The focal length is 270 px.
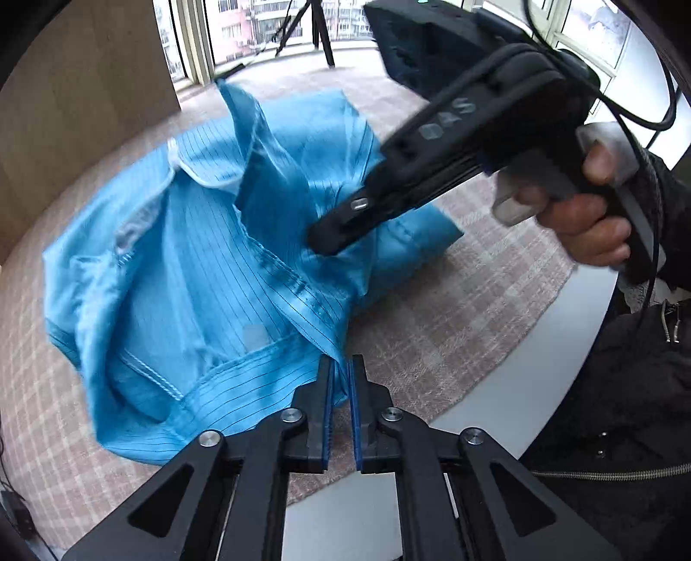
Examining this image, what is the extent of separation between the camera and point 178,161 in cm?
15.6

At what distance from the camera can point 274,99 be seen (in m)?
0.287

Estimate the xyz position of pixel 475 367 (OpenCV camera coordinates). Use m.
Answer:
(0.086, 0.051, 0.154)

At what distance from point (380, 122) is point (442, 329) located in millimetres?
242

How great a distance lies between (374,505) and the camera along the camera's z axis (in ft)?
0.370

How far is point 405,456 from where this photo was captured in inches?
2.37

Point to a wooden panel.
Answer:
[77,95]

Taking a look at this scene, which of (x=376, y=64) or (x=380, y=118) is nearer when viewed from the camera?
(x=380, y=118)

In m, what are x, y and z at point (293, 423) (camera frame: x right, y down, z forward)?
(-0.016, 0.041, 0.074)

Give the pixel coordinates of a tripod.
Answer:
(319, 30)

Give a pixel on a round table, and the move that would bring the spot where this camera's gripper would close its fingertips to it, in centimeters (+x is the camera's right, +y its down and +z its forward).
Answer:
[454,327], offset (7.4, -1.0, 3.5)

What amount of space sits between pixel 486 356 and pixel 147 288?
0.229 metres

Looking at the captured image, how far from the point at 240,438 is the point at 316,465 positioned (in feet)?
0.084

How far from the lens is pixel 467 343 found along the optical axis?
161 millimetres

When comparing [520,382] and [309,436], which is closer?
[309,436]

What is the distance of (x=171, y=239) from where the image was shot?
0.148 m

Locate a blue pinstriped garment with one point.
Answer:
[194,258]

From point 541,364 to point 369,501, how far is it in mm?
154

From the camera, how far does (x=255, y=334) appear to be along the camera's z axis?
0.136 metres

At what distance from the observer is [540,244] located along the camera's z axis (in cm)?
19.9

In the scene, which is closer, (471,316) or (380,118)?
(471,316)
